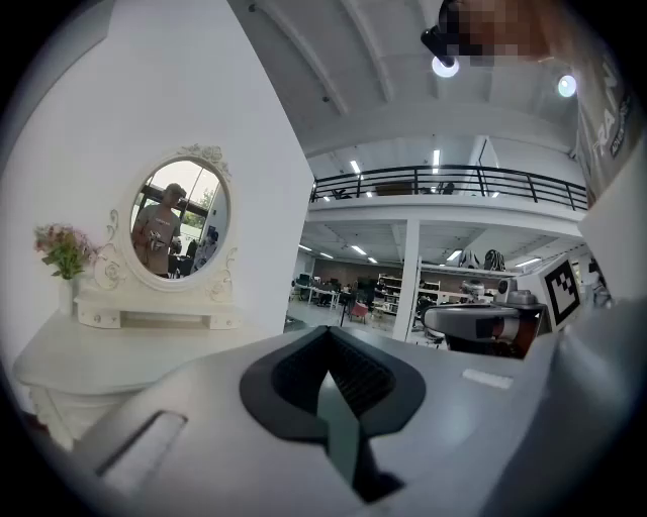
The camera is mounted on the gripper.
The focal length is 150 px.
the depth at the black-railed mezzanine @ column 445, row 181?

8.3 ft.

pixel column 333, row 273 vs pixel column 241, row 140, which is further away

Pixel column 333, row 273.

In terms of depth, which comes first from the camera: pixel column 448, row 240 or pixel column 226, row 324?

Pixel column 226, row 324.

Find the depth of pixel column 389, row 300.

15.8 ft.

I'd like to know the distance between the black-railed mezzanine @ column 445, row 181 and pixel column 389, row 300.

12.7 ft.

